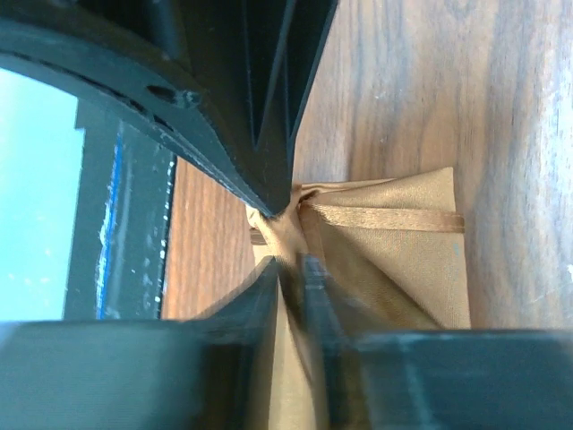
1. how much deeper in the frame is the point at <93, 167> than the point at <389, 133>
Around 115 millimeters, I think.
2. how much deeper in the frame is the point at <119, 311> than the point at <449, 208>
Around 114 millimeters, I think.
3. how much deeper in the frame is the point at <43, 97> than the point at <436, 292>
Around 202 millimeters, I think.
4. How far away does the point at <136, 113> sit from the point where this was shot?
Somewhere near 83 millimeters.
5. Find the distance between the point at <136, 113> and the point at <43, 97>.
About 347 millimeters.
6. How far is the point at <93, 167> to the point at <436, 292>?
It's about 279 millimeters.
